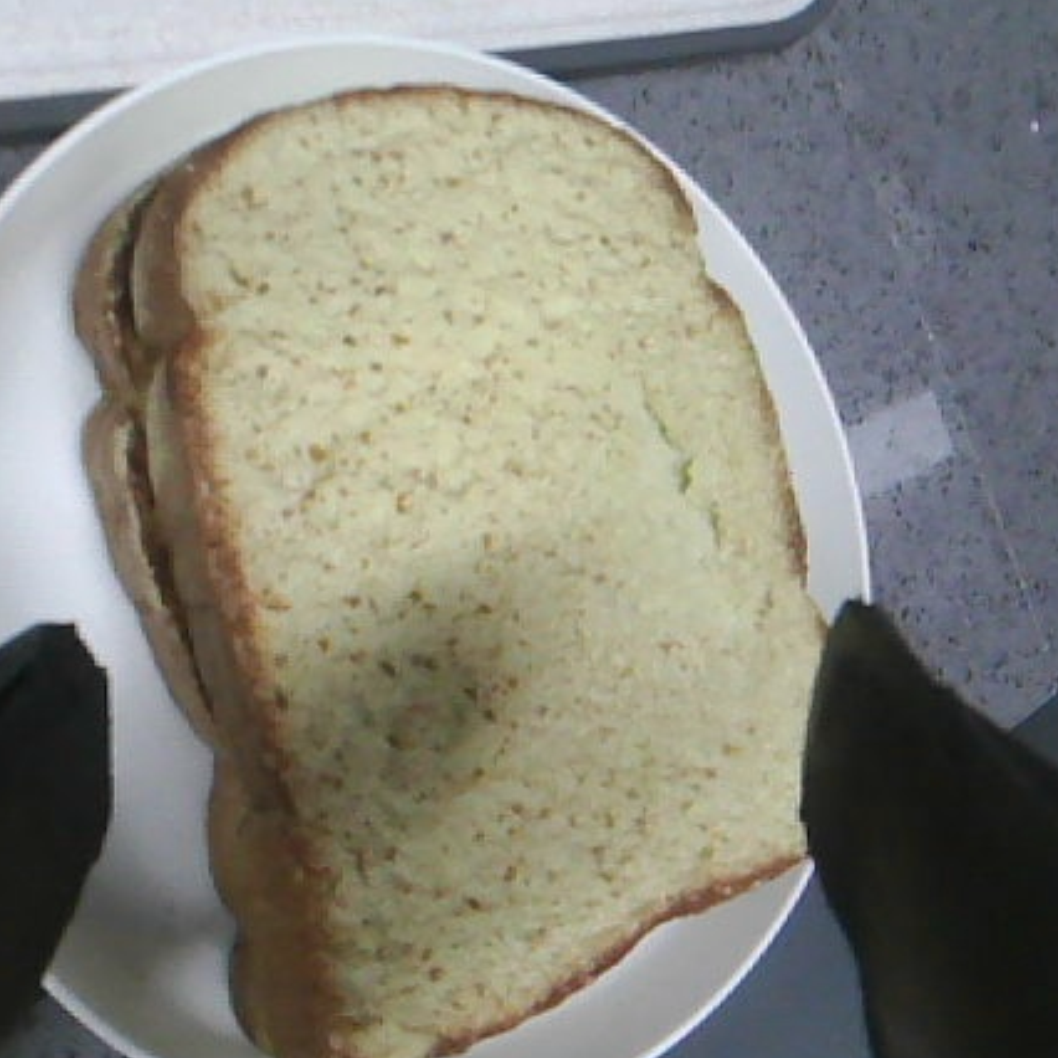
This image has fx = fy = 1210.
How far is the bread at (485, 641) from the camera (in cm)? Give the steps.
Real span ≈ 13.6 cm
Edges: (338, 97), (579, 987)
Apparent span = √((579 - 338)² + (987 - 97)²) = 922 px
Distance = focal length × real span / apparent span = 1210 × 13.6 / 922 = 17.8 cm
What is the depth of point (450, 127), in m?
0.194
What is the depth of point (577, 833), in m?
0.185
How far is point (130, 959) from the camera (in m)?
0.179
